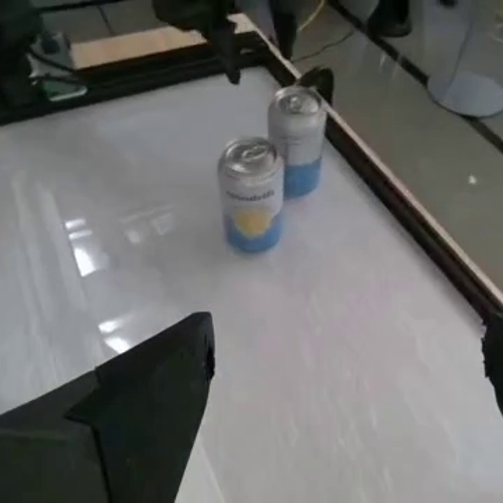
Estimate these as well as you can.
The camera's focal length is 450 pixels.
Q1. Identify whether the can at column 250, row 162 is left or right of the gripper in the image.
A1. left

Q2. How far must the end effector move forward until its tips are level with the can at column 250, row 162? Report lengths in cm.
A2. about 35.0 cm

